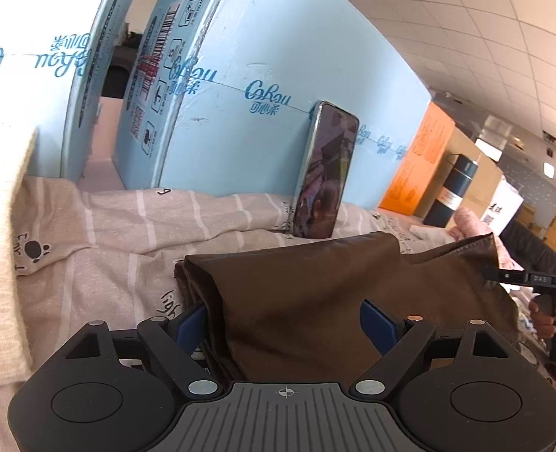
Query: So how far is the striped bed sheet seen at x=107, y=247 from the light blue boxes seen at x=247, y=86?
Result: 0.174 m
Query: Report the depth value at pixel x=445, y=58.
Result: 3.374 m
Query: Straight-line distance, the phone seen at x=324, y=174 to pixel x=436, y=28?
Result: 3.949 m
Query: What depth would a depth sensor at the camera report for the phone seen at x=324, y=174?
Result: 0.321 m
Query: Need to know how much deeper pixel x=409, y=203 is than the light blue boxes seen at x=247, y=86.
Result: 0.467 m
